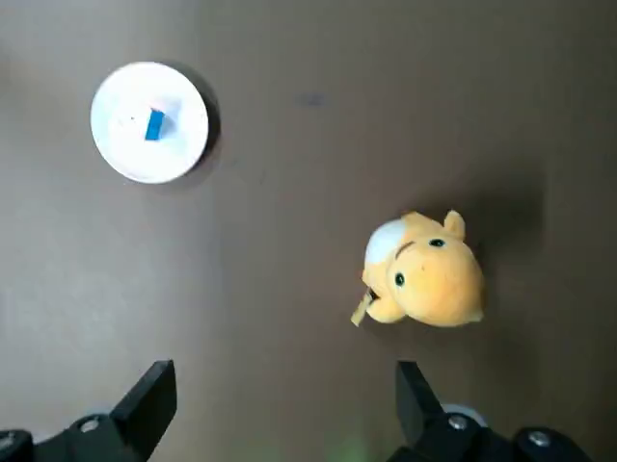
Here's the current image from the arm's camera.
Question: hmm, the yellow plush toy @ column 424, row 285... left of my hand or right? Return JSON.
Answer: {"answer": "right"}

